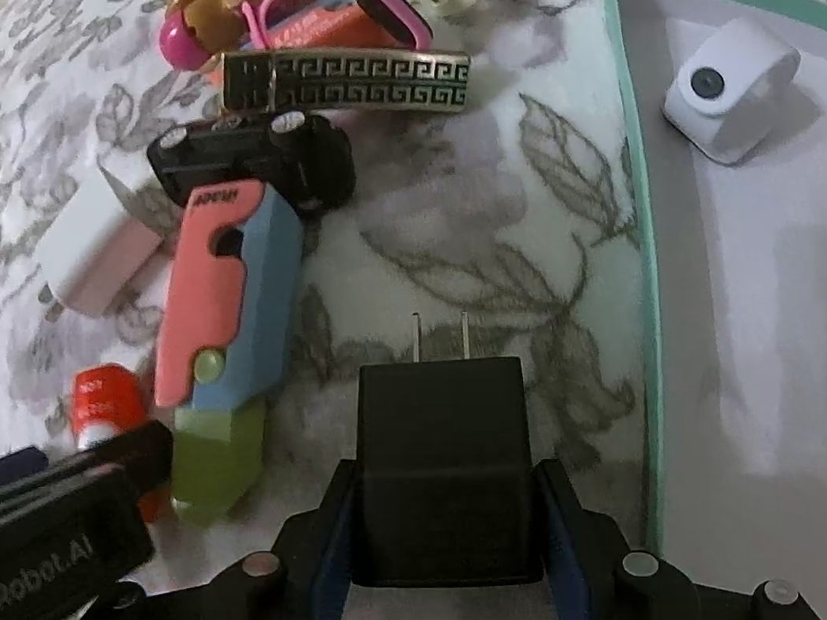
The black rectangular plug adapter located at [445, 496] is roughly 3.7 cm across.
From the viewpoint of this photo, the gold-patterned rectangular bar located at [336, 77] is 12.8 cm away.
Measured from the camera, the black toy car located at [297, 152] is 12.8 cm away.
